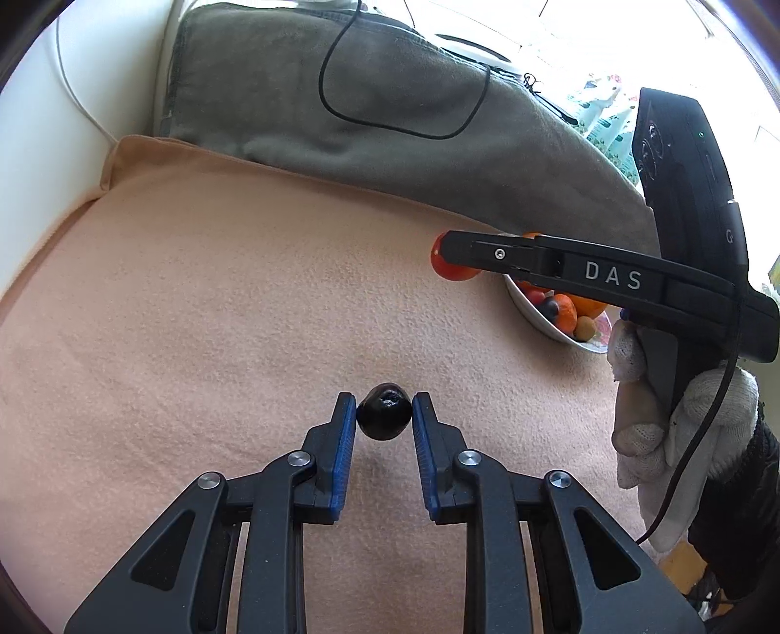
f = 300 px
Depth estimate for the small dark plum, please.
0.111 meters

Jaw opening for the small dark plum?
0.020 meters

